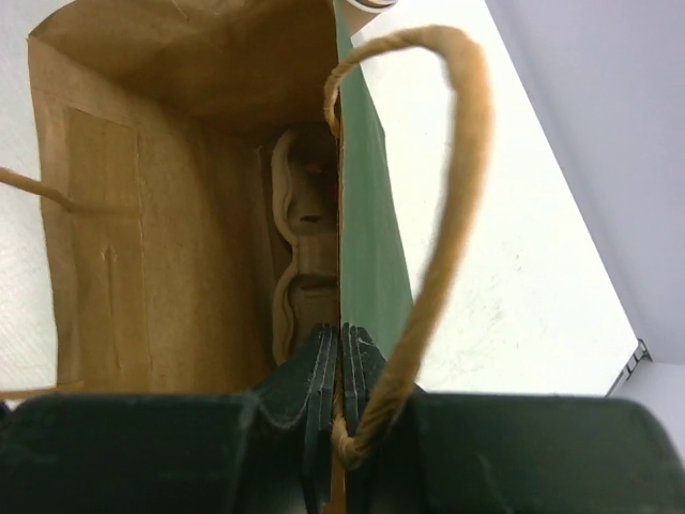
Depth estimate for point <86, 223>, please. 0.326 metres.
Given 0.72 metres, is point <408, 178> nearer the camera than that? Yes.
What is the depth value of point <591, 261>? 0.654 metres.
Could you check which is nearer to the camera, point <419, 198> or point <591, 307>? Point <419, 198>.
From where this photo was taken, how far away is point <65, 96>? 0.321 metres.
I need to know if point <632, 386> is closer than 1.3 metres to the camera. Yes.
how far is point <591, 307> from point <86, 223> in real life 0.674 metres.
